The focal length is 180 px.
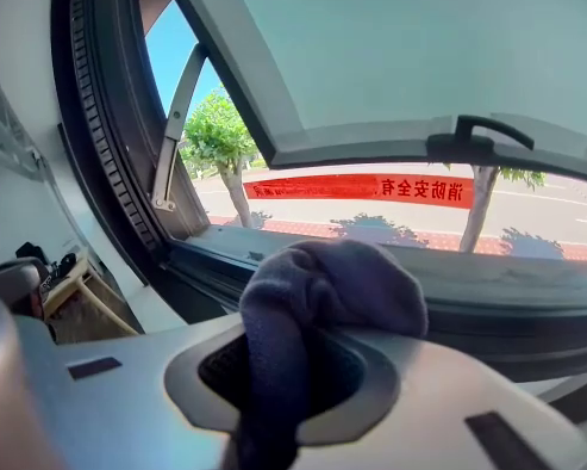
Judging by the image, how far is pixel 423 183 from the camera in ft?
10.36

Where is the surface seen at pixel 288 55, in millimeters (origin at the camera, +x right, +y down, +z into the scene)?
(-6, -303, 223)

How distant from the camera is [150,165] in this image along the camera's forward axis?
21.3cm

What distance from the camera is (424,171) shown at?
298.3cm

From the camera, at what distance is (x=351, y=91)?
244mm

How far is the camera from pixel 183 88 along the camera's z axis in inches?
8.32

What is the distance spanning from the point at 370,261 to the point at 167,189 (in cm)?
28.5

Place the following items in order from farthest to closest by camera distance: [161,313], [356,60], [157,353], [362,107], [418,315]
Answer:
1. [161,313]
2. [362,107]
3. [356,60]
4. [418,315]
5. [157,353]

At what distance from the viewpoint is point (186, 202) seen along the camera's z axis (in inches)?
11.17

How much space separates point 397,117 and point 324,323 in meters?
0.34

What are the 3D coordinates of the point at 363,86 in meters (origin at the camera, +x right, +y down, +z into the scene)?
(0.118, -0.242, 0.231)

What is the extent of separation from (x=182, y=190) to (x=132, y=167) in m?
0.10

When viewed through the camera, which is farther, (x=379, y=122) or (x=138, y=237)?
(x=379, y=122)

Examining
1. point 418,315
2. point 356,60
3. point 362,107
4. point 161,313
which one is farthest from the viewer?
point 161,313

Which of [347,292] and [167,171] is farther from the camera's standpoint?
[167,171]

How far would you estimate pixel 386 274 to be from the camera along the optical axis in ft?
0.29

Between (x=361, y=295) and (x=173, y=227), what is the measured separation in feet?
0.95

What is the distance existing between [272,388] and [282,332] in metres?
0.03

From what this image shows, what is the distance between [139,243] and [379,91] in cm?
43.7

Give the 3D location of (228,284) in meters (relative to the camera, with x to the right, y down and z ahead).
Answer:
(-0.069, 0.053, 0.181)

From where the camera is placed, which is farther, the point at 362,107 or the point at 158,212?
the point at 362,107

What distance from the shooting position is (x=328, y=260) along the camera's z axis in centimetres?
9.5

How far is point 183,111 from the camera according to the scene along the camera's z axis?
22.1 centimetres
